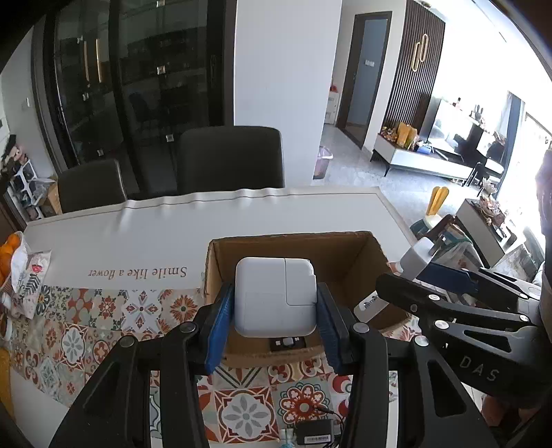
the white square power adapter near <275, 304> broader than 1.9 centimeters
yep
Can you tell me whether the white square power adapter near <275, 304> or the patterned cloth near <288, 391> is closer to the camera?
the white square power adapter
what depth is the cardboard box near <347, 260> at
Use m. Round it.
roughly 0.34 meters
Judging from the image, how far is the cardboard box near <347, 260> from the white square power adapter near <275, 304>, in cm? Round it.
roughly 27 centimeters
